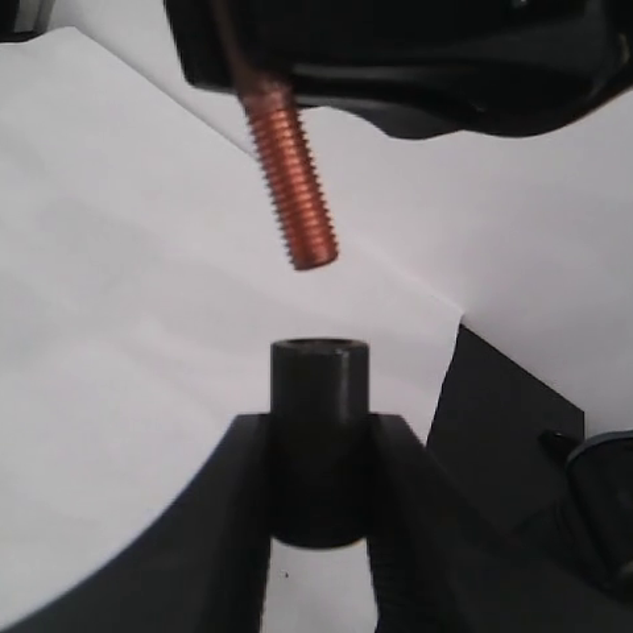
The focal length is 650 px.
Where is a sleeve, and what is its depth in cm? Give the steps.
Location: (318, 376)
Edge pixels: (314, 548), (321, 339)
Span in pixels = √((321 − 314)² + (548 − 339)²) = 209 px
Actual span ≈ 3.4 cm
Distance from the camera = focal length × actual span ÷ span in pixels = 650 × 3.4 ÷ 209 = 10.6 cm
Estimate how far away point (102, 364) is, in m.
0.460
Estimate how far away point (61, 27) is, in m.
0.774
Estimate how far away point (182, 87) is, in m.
0.765
